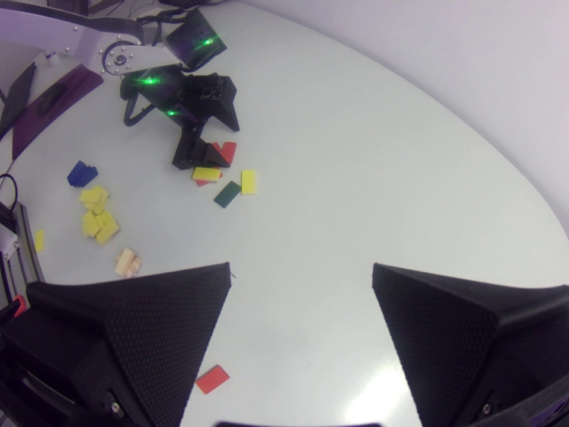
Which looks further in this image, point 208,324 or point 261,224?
point 261,224

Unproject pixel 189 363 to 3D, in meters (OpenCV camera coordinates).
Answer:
(-0.034, 0.053, 0.080)

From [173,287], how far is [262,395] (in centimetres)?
29.6

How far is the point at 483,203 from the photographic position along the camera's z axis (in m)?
0.41

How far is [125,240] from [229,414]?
28.9 centimetres

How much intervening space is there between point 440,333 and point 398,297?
0.03 metres

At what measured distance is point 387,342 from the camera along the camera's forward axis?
12.40 inches

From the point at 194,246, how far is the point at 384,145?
363mm

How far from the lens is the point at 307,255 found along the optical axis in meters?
0.37

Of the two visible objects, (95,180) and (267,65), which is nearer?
(95,180)

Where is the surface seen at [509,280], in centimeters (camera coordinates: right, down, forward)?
(39.2, 12.6, 34.5)

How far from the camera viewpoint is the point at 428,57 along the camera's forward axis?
48.7 cm

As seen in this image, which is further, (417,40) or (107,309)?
(417,40)

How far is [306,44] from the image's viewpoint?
605mm

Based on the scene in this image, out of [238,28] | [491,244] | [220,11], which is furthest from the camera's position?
[220,11]

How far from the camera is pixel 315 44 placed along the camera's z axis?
0.61 meters

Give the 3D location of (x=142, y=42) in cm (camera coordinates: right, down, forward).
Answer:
(-16.2, -18.4, 22.5)

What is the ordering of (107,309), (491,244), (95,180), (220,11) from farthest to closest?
(220,11) → (95,180) → (491,244) → (107,309)

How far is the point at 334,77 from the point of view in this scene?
541 millimetres

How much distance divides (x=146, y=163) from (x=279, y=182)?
0.24m

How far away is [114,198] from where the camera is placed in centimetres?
39.6

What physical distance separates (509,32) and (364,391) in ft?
2.24

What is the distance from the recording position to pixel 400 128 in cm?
48.0
